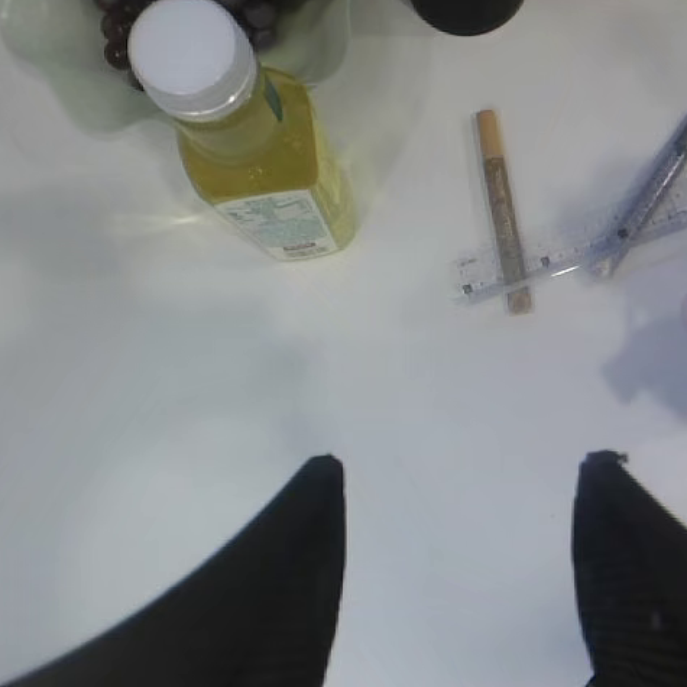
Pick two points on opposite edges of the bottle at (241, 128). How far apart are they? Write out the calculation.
Actual span ≈ 6.0 cm
Endpoints: (182, 159), (307, 95)
Span in the image = √((307 - 182)² + (159 - 95)²) = 140 px
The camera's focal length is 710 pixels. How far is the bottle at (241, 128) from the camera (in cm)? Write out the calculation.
Distance from the camera = focal length × actual span / span in the image = 710 × 6.0 / 140 = 30.4 cm
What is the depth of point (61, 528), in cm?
41.9
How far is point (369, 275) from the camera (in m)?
0.439
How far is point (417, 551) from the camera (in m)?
0.415
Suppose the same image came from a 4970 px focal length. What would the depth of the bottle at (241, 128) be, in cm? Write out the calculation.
Distance from the camera = focal length × actual span / span in the image = 4970 × 6.0 / 140 = 213.0 cm
